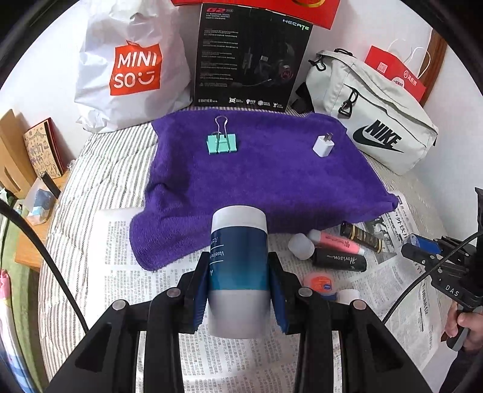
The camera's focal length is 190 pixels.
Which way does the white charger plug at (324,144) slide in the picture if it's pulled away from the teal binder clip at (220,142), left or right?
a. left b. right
b. right
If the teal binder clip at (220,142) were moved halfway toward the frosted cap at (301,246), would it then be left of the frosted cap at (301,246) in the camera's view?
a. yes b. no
a. yes
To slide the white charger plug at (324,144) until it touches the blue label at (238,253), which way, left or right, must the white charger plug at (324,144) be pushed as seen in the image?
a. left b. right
a. left
